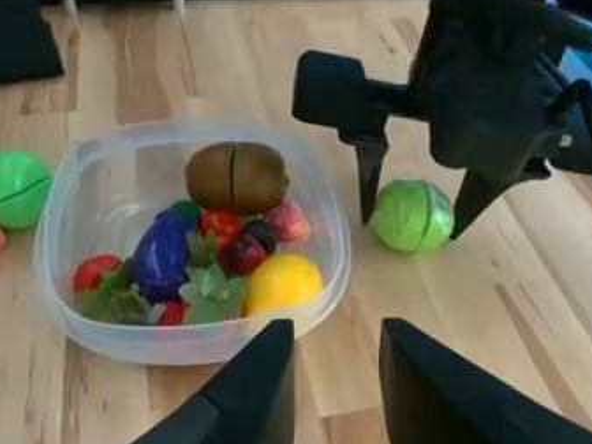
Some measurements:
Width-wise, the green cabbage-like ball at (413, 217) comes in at 5.2 centimeters.
